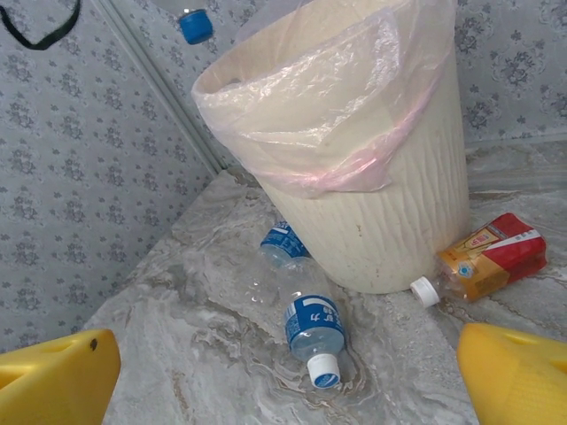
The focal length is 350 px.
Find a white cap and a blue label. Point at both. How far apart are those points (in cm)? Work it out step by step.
White cap: pixel (322, 365), depth ≈ 34.4 cm
Blue label: pixel (310, 312), depth ≈ 37.8 cm
Offset across the image ≈ 4.5 cm
Depth offset = 37.8 − 34.4 = 3.4 cm
Distance = √(offset across the image² + depth offset²) = √(4.5² + 3.4²) = 5.6 cm
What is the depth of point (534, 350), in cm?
7.3
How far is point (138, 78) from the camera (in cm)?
81.4
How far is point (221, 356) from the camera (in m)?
0.468
